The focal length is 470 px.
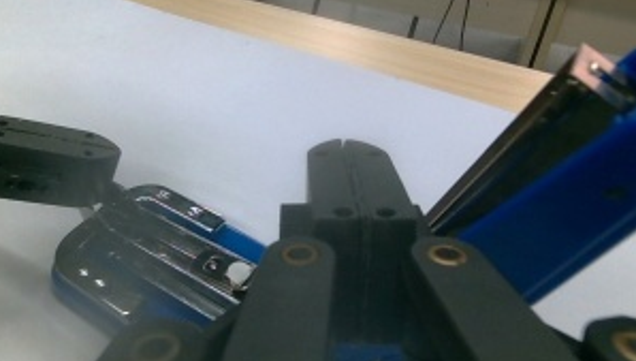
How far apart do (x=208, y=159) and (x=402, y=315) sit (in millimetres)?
174

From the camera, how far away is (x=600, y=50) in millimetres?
1235

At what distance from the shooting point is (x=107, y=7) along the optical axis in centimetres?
36.7

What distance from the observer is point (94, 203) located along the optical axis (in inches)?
6.54

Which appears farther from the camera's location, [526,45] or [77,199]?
[526,45]

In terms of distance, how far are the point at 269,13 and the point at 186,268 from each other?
1.048 feet

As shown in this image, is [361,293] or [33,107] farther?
[33,107]

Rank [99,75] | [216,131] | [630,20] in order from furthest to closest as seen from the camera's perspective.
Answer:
[630,20] → [99,75] → [216,131]

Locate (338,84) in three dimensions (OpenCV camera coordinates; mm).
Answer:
(12, -60, 288)

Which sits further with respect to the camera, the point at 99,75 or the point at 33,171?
the point at 99,75

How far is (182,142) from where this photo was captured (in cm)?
24.4

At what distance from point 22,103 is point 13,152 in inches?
6.01

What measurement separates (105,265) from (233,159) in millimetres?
88

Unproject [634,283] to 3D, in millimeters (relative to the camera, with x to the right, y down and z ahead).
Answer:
(123, 40, 187)

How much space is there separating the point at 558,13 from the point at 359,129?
1.222 metres

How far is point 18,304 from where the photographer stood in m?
0.171

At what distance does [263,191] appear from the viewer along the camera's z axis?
0.219 meters

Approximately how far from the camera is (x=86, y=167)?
15.3 centimetres

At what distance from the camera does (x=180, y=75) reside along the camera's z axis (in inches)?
11.53

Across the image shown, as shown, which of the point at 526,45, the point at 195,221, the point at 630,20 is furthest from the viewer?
the point at 526,45

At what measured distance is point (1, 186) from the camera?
0.147m

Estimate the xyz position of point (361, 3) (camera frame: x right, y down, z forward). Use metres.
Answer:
(0.134, -0.547, 1.403)

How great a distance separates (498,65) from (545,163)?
0.974ft
